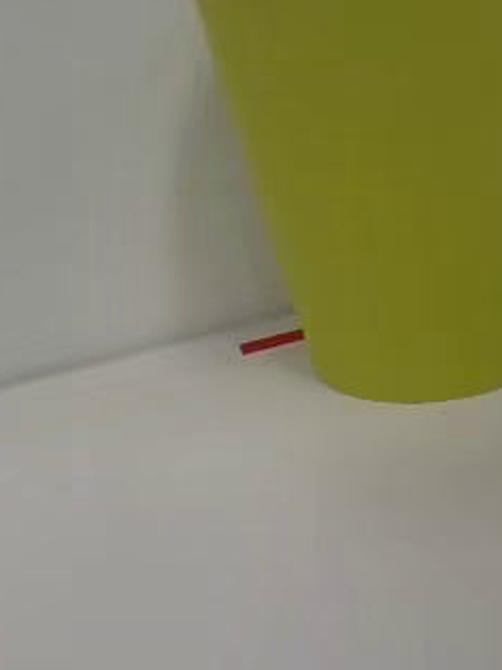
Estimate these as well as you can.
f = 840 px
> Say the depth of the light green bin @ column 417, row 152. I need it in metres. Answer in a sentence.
Relative to the camera, the light green bin @ column 417, row 152 sits at a depth of 0.393 m.
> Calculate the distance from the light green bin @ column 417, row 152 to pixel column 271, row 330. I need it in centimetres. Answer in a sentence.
The Euclidean distance from the light green bin @ column 417, row 152 to pixel column 271, row 330 measures 23.1 cm.
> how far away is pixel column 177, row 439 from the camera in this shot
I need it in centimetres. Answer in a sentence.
The distance from the camera to pixel column 177, row 439 is 48.3 cm.
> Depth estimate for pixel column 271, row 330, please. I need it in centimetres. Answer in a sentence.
Pixel column 271, row 330 has a depth from the camera of 60.1 cm.
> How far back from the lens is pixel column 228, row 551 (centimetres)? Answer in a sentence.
The estimated depth of pixel column 228, row 551 from the camera is 36.6 cm.
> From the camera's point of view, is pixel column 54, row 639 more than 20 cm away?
Yes
